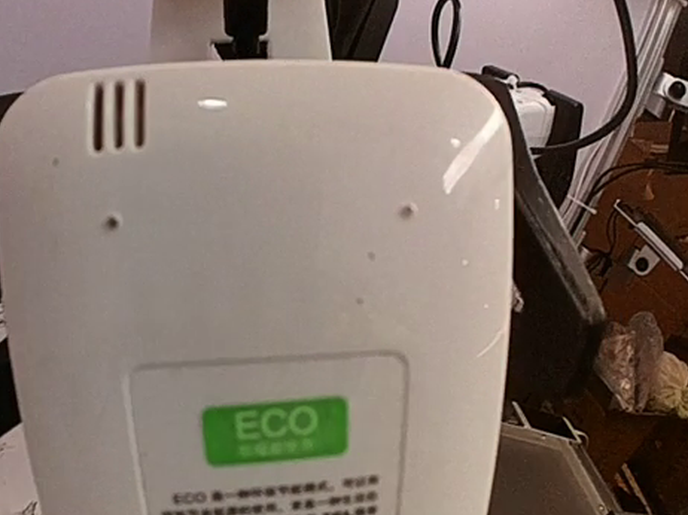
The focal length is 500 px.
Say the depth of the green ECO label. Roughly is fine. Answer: 5 cm
